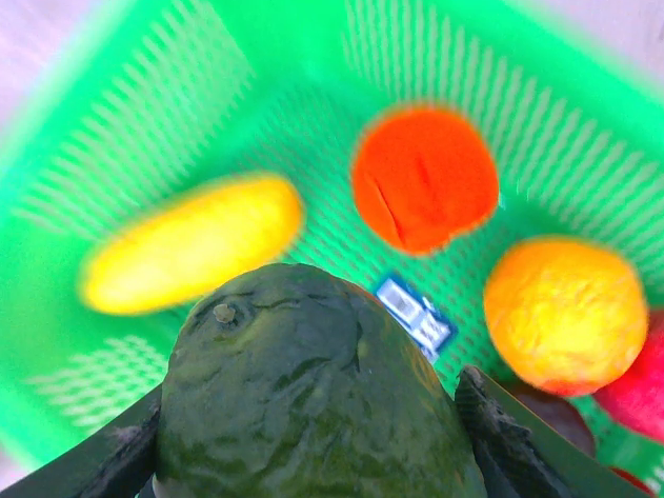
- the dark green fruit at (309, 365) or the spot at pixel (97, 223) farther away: The spot at pixel (97, 223)
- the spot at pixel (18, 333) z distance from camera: 18.6 centimetres
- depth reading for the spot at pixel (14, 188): 17.2 centimetres
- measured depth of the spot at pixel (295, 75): 25.6 centimetres
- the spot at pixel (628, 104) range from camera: 15.8 centimetres
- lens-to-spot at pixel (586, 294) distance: 17.8 centimetres
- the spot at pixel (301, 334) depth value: 7.6 centimetres
